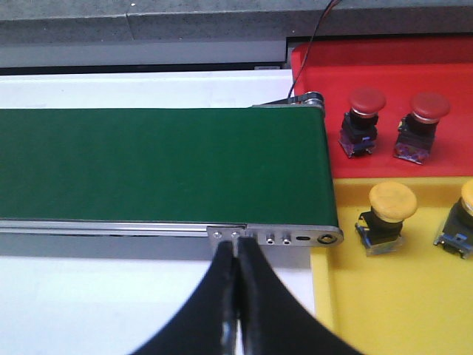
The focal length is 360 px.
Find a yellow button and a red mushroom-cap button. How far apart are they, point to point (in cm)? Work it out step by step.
Yellow button: at (393, 201), depth ≈ 30.1 cm
Red mushroom-cap button: at (366, 100), depth ≈ 38.1 cm
Offset across the image ≈ 9.9 cm
Depth offset = 38.1 − 30.1 = 8.0 cm
Distance = √(offset across the image² + depth offset²) = √(9.9² + 8.0²) = 12.7 cm
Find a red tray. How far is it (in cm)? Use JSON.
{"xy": [404, 66], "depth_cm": 53.5}
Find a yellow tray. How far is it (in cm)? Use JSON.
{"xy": [403, 301], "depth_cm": 32.2}
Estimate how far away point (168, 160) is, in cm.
35.9
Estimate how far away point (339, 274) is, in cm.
34.3
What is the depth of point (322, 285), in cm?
30.7
